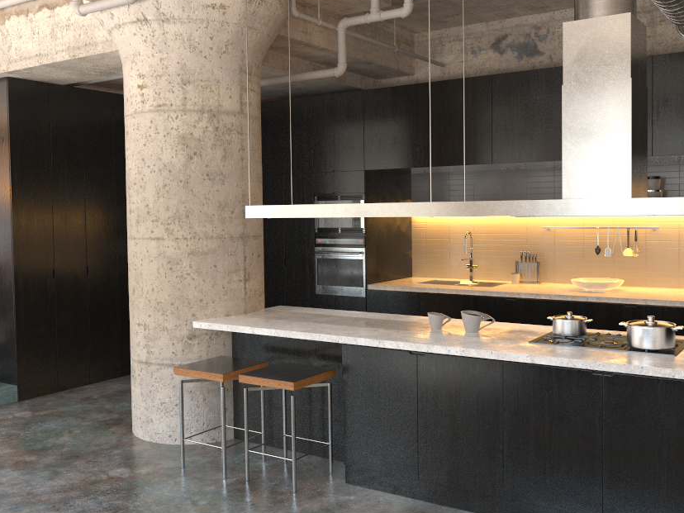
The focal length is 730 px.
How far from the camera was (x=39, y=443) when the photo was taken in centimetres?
572

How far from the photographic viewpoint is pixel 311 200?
818cm

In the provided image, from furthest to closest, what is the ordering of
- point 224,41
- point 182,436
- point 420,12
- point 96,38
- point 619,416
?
point 420,12 → point 96,38 → point 224,41 → point 182,436 → point 619,416

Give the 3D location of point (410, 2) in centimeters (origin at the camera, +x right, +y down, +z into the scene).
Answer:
(56, -208, 593)

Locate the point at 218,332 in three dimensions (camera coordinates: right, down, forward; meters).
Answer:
(-0.93, 0.58, 5.61)

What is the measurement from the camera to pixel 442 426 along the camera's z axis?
429 cm

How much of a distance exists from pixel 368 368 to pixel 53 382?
4.08 m

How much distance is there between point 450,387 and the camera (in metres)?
4.24

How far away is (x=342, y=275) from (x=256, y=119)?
2.61 metres

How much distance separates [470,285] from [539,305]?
1152 mm

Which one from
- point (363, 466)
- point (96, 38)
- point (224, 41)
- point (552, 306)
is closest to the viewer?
point (363, 466)

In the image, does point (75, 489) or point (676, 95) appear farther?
point (676, 95)

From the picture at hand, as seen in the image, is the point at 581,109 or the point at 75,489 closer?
the point at 581,109

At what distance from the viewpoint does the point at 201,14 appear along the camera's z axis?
531 cm

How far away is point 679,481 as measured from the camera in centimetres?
356

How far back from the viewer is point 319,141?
806 cm

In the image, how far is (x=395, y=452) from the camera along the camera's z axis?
4.48 metres

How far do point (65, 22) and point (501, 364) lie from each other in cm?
452

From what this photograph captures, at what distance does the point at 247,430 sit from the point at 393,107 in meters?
3.97

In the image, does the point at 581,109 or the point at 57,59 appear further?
the point at 57,59

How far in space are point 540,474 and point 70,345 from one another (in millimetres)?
5142

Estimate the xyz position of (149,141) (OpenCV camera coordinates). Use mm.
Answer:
(-1442, -861, 5520)

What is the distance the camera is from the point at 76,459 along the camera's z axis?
532 centimetres
